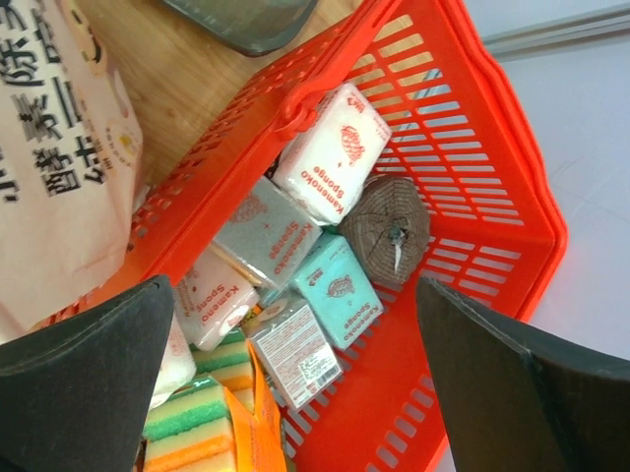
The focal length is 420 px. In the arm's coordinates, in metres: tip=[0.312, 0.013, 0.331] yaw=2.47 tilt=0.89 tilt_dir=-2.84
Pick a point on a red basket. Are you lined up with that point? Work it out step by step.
Red basket: at (404, 48)
Going straight down, the gripper lands at: (195, 245)
Gap right in the picture ≈ 0.189 m
Gap up in the picture ≈ 0.126 m
Picture right, in the arm's axes = (cos(yaw), sin(yaw)) = (cos(2.47), sin(2.47)) = (-0.783, 0.622)
Picture up, in the arm's axes = (-sin(yaw), cos(yaw)) = (-0.622, -0.783)
Move = gap right · picture right + gap up · picture up = 0.189 · (-0.783, 0.622) + 0.126 · (-0.622, -0.783) = (-0.226, 0.019) m
New position = tip + move = (0.312, 0.013) + (-0.226, 0.019) = (0.086, 0.032) m
Length of the move = √((-0.226)² + 0.019²) = 0.227 m
Lined up (within 0.02 m)? 0.227 ≥ 0.02, so no
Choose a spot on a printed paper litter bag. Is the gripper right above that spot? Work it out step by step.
Printed paper litter bag: at (13, 135)
Going straight down, the gripper lands at: (195, 245)
Gap right in the picture ≈ -0.073 m
Gap up in the picture ≈ 0.056 m
Picture right, in the arm's axes = (cos(yaw), sin(yaw)) = (cos(2.47), sin(2.47)) = (-0.783, 0.622)
Picture up, in the arm's axes = (-sin(yaw), cos(yaw)) = (-0.622, -0.783)
Move = gap right · picture right + gap up · picture up = -0.073 · (-0.783, 0.622) + 0.056 · (-0.622, -0.783) = (0.022, -0.089) m
New position = tip + move = (0.312, 0.013) + (0.022, -0.089) = (0.334, -0.076) m
Length of the move = √(0.022² + (-0.089)²) = 0.092 m
Lined up (within 0.02 m)? 0.092 ≥ 0.02, so no
